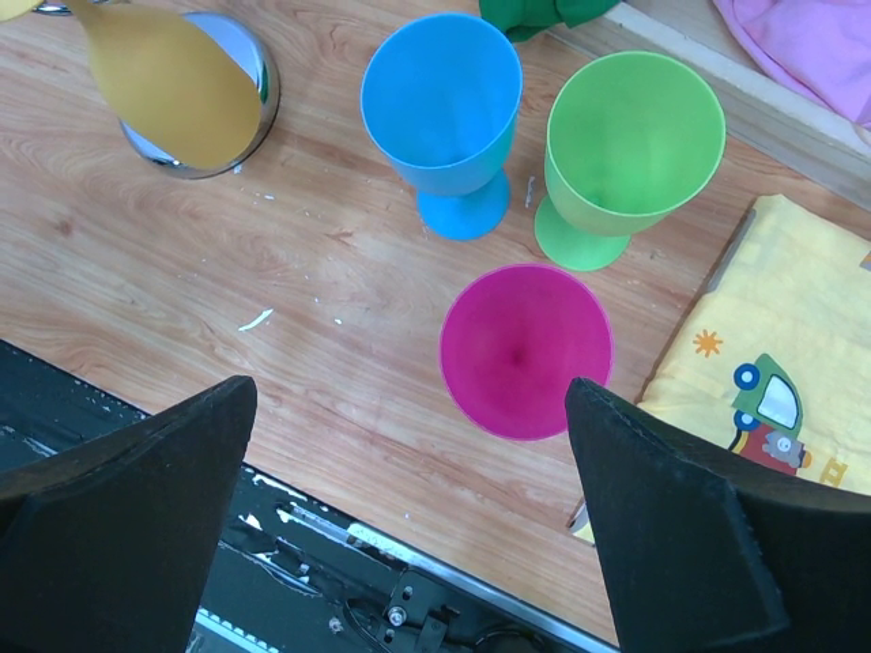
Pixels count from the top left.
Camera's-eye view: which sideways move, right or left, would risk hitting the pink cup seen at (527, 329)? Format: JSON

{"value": "right"}

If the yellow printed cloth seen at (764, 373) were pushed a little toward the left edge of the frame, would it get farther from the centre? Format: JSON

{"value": "no"}

